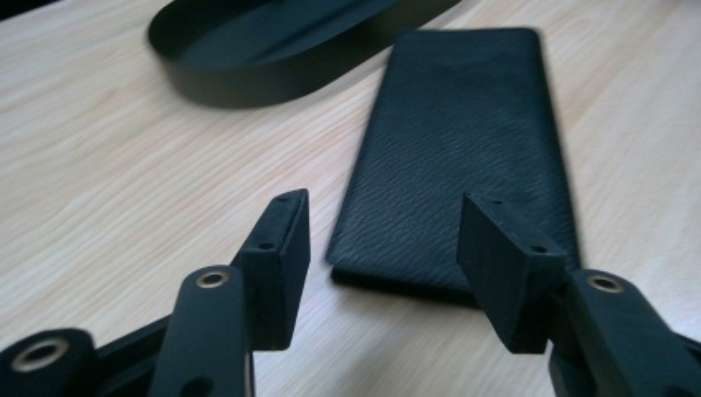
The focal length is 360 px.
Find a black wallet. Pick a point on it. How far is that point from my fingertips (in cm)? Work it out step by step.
Where the fingertips would meet: pixel (381, 222), depth ~ 11.4 cm
Black wallet: pixel (460, 138), depth ~ 17.9 cm
Forward = object depth - fingertip depth = 17.9 - 11.4 = 6.5 cm
Right of the fingertips ~ 4.5 cm
Down from the fingertips ~ -3.8 cm
Distance = sqrt(forward**2 + right**2 + down**2) = sqrt(6.5**2 + 4.5**2 + (-3.8)**2) = 8.8 cm
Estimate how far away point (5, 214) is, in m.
0.194
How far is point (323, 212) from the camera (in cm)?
17.6
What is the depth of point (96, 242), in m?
0.177
